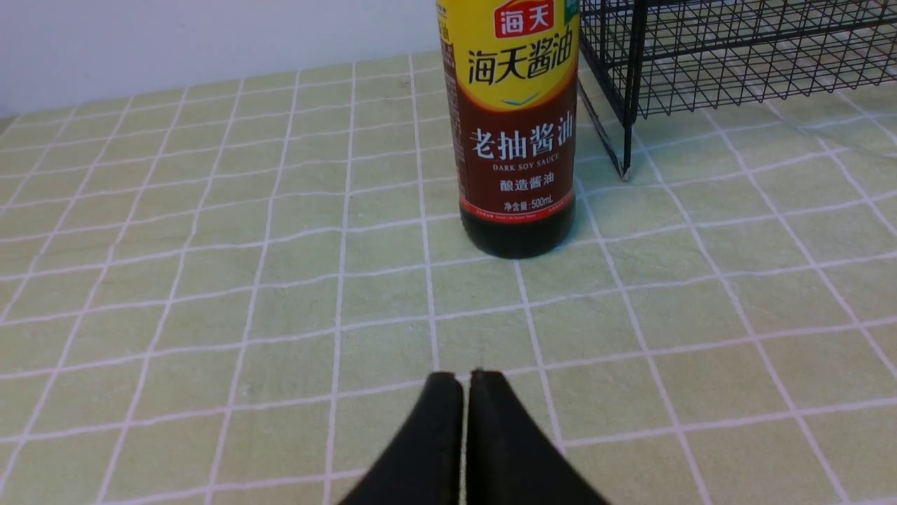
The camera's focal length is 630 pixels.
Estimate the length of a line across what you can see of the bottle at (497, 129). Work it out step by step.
True size ≈ 5.8 cm
Edges: (452, 129), (574, 129)
Size in the image = 574 - 452 = 122 px
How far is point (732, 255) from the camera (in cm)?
32.5
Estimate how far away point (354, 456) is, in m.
0.265
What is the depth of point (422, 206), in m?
0.387
